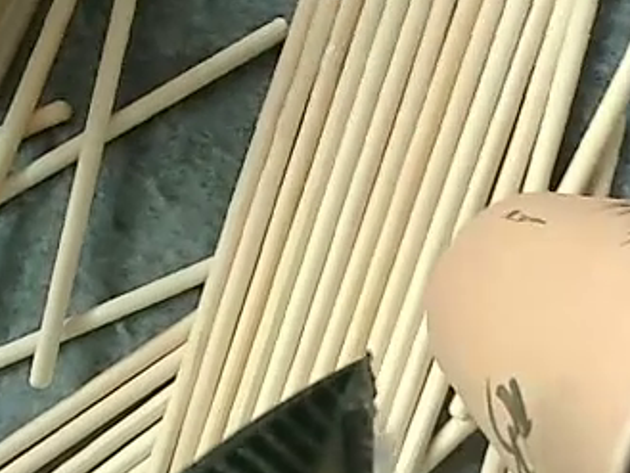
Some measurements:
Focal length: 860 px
pixel (184, 66) distance from viewpoint (centimetres): 24.0
pixel (374, 322) distance from viewpoint (centimetres): 21.8
pixel (447, 447) distance from viewpoint (centimetres): 21.3
Euclidean pixel (278, 121)–pixel (313, 236) (centimetres): 3.2
Euclidean pixel (163, 90)–pixel (447, 447) (centimetres): 12.0
